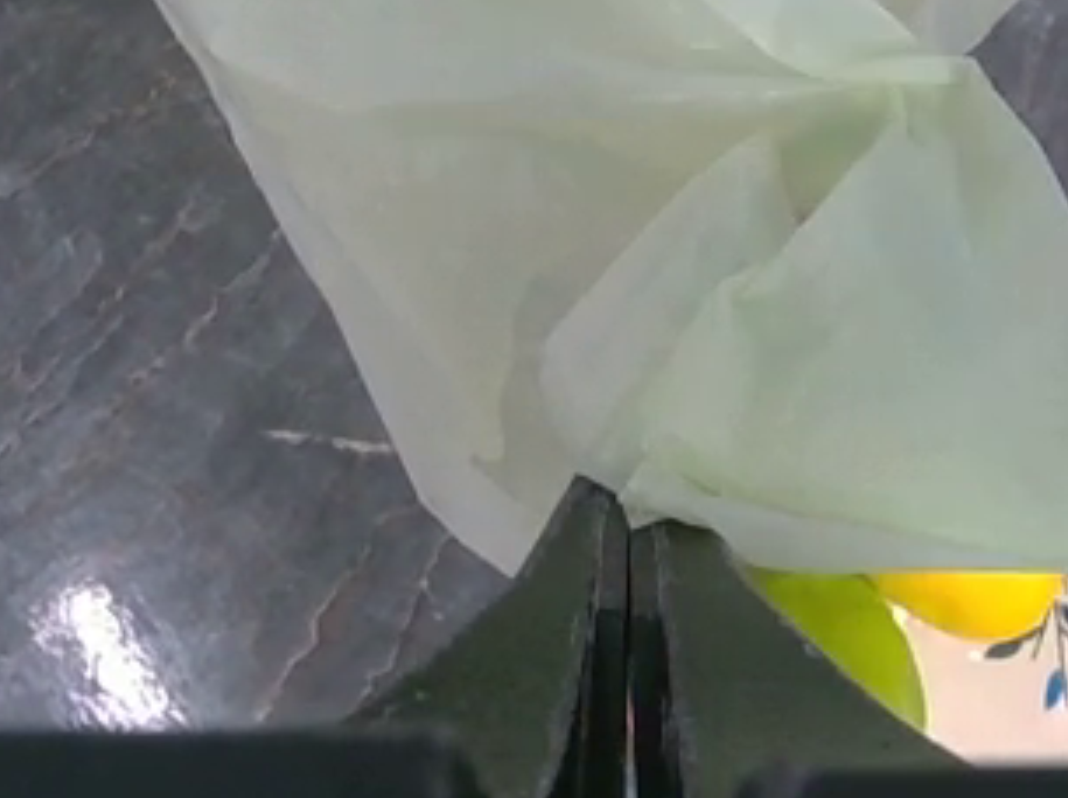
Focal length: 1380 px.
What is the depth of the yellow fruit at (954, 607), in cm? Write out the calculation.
Real size ~ 4.3 cm
Edges: (901, 607), (1052, 607)
Apparent size = 1052 - 901 = 151 px
Depth = focal length * real size / apparent size = 1380 * 4.3 / 151 = 39.3 cm
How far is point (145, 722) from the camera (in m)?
0.365
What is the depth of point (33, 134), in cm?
36.4
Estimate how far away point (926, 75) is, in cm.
13.4
